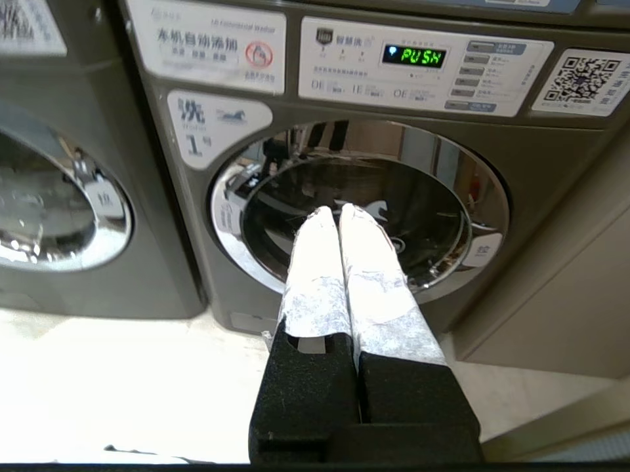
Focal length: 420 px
What distance is the spot at column 243, row 339 from the camera at? Answer: 1.234 m.
Who is nearer to the camera, the spot at column 52, row 55 or the spot at column 19, row 244? Answer: The spot at column 52, row 55 is closer.
what is distance of the spot at column 5, row 314 to the camera Answer: It's about 1.227 m away.
Which is at less depth: the spot at column 300, row 40 or the spot at column 24, row 122? Answer: The spot at column 300, row 40 is closer.
Under 0.6 m from the camera, the spot at column 95, row 334? Answer: No
